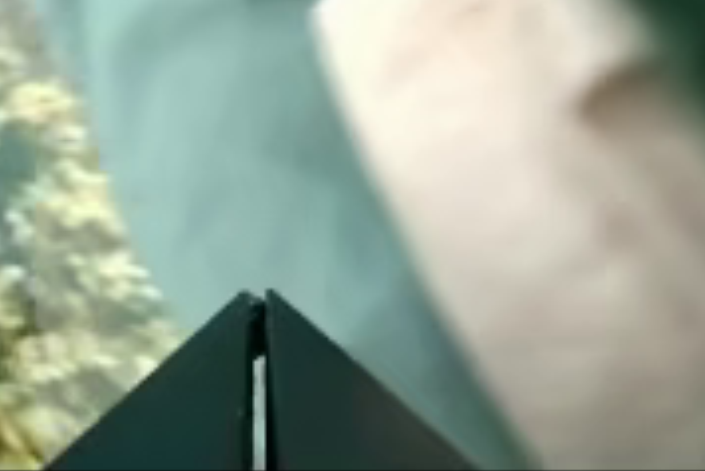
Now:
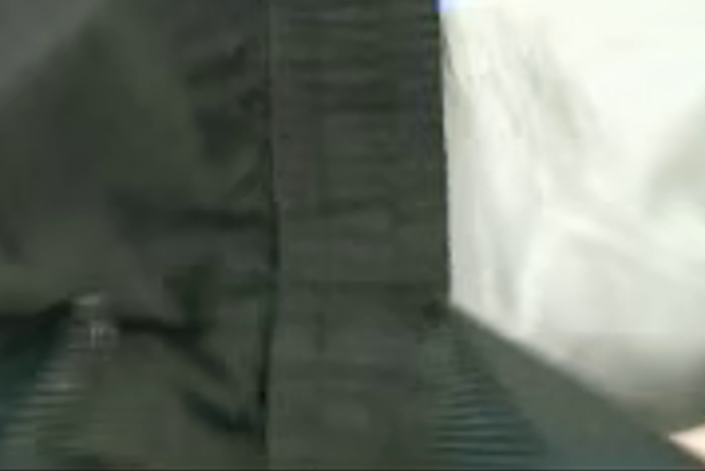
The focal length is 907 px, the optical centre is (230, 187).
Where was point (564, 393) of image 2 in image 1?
on the gripper
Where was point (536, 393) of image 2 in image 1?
on the gripper
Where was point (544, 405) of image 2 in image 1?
on the gripper
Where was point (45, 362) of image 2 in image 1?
on the gripper
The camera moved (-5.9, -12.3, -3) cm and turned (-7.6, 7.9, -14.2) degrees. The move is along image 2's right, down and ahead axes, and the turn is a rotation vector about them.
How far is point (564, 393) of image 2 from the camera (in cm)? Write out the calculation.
In image 1: it moves with the camera, so can't triangulate
Depth ≈ 12.5 cm
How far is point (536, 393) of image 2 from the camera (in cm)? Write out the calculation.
In image 1: it moves with the camera, so can't triangulate
Depth ≈ 12.5 cm
